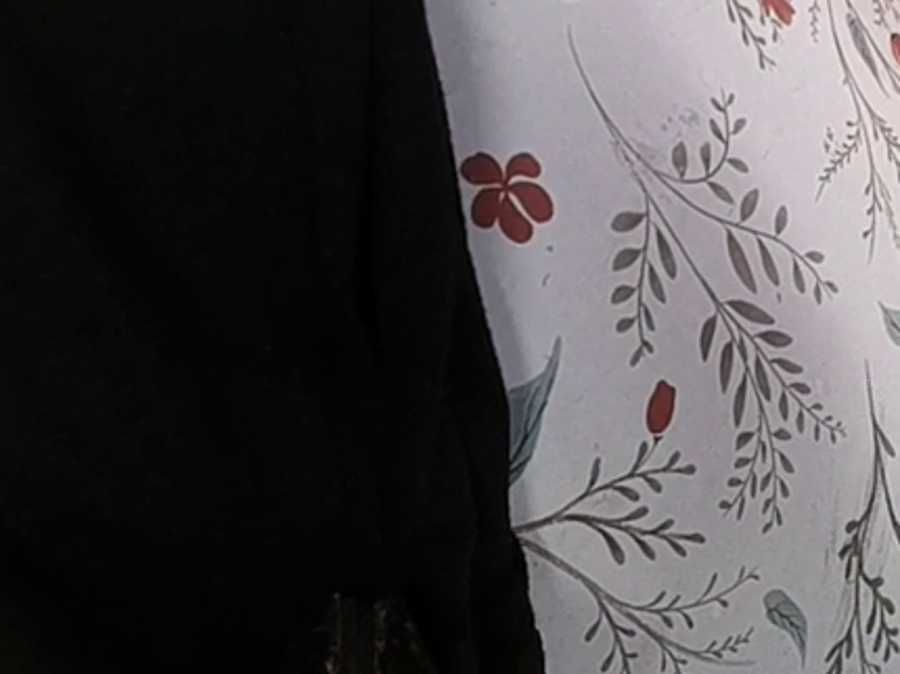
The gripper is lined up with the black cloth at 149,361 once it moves 1.1 in left and 1.3 in up.
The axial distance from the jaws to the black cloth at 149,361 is 0.7 in.
